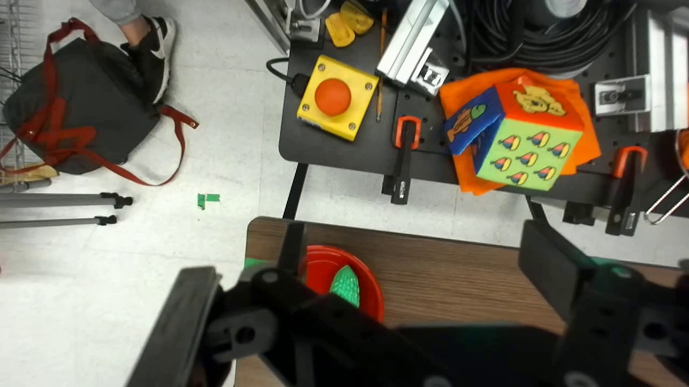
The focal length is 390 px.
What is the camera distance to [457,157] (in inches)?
18.75

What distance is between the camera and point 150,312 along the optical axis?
1370 millimetres

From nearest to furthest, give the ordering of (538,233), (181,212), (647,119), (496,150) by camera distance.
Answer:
(538,233), (496,150), (647,119), (181,212)

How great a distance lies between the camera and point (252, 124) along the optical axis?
4.040 ft

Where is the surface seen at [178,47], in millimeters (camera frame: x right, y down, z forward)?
(-514, -455, 1218)

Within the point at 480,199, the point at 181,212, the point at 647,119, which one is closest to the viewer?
the point at 647,119

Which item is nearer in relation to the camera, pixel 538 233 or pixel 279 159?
pixel 538 233

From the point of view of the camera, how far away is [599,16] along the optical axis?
1.470 ft

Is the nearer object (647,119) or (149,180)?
(647,119)

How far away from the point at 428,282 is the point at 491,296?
0.278ft

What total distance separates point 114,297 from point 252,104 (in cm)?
83.0

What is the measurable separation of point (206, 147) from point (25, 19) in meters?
0.694

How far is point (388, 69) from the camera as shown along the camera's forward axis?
0.468m

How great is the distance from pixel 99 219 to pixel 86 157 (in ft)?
0.651

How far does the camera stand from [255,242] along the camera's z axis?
53.6 centimetres

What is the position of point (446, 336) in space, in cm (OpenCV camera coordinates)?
(2.3, 3.3, 9.2)

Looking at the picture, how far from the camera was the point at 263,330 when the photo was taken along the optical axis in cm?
11.3

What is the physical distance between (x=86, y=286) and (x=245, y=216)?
2.064 ft

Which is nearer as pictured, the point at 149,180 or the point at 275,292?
the point at 275,292

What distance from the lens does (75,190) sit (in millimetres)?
1307

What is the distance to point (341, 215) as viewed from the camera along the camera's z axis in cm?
123.8

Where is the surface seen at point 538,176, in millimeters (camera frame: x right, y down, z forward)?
(203, -19, 416)

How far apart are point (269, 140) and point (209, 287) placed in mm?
1161
